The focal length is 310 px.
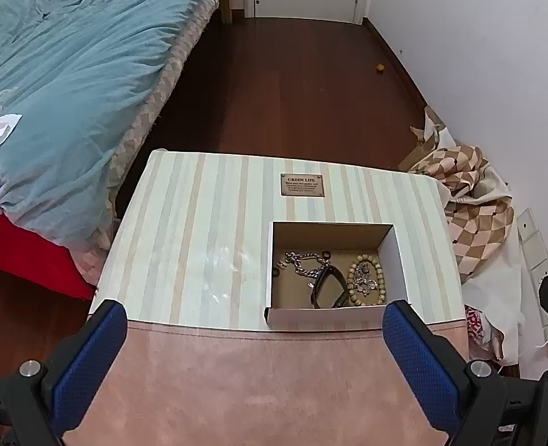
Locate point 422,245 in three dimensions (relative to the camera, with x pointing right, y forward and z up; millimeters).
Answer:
(252, 486, -40)

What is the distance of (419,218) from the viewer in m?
0.516

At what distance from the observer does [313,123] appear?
1329 mm

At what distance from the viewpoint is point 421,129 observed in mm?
1376

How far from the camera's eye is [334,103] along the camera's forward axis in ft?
4.698

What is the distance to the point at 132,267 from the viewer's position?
440 millimetres

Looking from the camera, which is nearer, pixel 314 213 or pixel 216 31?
pixel 314 213

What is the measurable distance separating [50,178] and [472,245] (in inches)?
39.53

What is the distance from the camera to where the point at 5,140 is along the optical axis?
1.188 feet

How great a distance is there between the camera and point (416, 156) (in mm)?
983

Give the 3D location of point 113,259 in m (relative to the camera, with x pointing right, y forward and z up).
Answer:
(-0.251, 0.444, -0.059)

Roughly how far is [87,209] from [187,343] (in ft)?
0.894

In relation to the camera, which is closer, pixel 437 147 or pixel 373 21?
pixel 437 147

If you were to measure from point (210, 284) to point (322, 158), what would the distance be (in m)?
0.898

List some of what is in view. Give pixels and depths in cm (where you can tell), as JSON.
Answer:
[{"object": "silver chain", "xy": [299, 263]}, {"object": "bead bracelet", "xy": [368, 281]}, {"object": "striped table", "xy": [200, 232], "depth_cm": 48.1}, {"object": "small open cardboard box", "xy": [396, 268], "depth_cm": 40.2}, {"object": "pink cloth", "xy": [251, 416], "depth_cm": 33.8}, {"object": "small brown plaque", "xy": [302, 185], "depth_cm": 54.3}]

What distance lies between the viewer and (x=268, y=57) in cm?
166.8

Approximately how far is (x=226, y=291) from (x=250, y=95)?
1.230 m

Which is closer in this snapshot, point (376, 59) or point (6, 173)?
point (6, 173)
